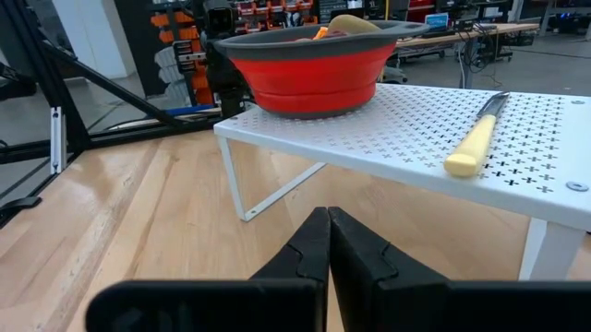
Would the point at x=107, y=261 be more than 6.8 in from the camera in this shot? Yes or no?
Yes
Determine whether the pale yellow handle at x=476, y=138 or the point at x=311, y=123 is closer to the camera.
The pale yellow handle at x=476, y=138
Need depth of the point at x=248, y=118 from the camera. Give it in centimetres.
Roughly 33.9 cm
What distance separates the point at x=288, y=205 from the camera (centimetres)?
Roughly 42.3 cm
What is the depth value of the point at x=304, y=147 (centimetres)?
Roughly 26.2 cm
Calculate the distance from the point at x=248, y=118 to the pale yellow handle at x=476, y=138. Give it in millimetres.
Roughly 226 mm
